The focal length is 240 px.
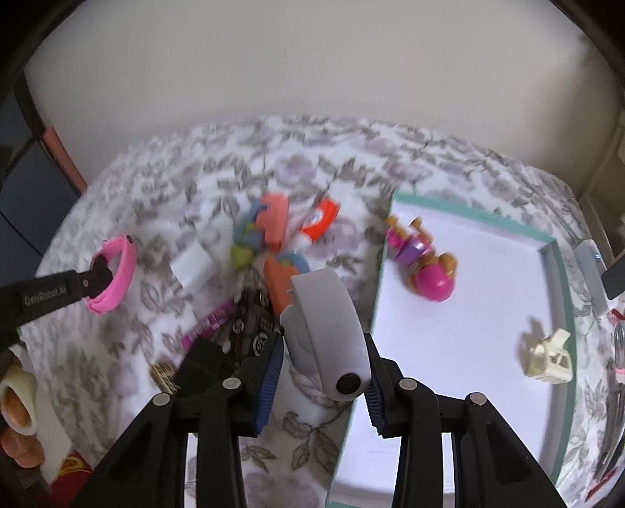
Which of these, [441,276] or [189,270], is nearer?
[441,276]

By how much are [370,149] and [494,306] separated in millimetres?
273

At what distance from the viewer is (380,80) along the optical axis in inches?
12.50

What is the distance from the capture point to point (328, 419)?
167mm

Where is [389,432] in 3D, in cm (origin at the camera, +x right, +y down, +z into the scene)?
(2.3, 5.0, 6.2)

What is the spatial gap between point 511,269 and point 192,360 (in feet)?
1.088

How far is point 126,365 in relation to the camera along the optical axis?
0.197 m

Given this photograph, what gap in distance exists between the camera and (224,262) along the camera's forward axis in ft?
0.818

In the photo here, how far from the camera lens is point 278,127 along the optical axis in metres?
0.386

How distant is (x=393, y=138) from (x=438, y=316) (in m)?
0.295

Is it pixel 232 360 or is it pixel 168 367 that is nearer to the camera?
pixel 232 360

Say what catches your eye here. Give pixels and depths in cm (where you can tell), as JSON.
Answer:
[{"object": "cream clip", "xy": [549, 358]}, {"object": "floral cloth", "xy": [156, 188], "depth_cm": 35.1}, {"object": "grey watch band", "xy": [326, 332]}]

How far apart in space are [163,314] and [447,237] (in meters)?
0.323

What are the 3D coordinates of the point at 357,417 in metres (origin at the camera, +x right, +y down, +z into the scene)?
(0.031, 0.111, 0.162)

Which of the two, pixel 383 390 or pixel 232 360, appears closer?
pixel 383 390

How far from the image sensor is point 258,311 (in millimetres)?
188

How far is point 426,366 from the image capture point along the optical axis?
175 millimetres

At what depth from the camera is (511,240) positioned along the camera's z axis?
0.220 m
